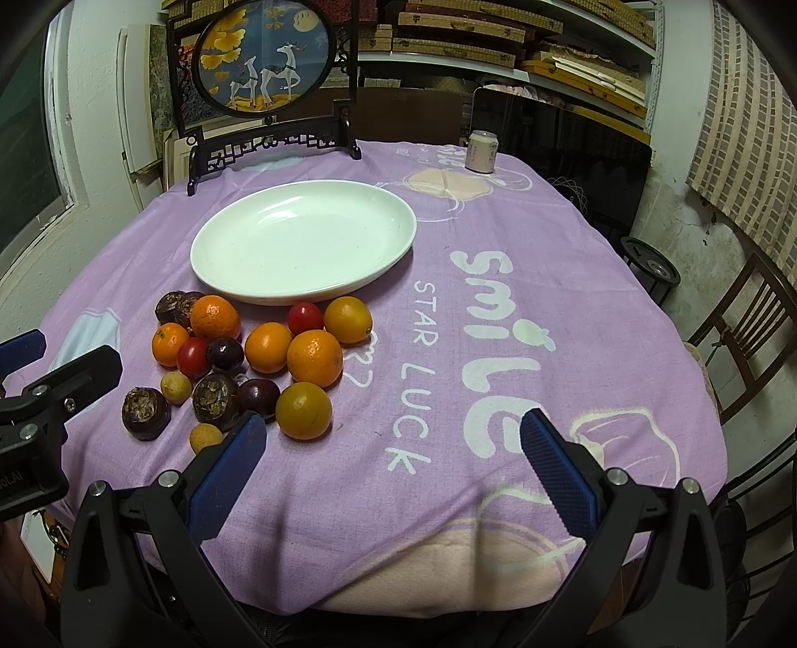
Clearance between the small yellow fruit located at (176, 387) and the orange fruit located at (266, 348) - 5.0 cm
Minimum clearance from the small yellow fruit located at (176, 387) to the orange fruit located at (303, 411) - 8.2 cm
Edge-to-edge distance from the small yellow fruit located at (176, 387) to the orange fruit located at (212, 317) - 3.4 cm
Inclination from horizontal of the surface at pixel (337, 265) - 3°
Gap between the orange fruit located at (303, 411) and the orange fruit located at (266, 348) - 3.5 cm
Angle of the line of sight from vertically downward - 46°
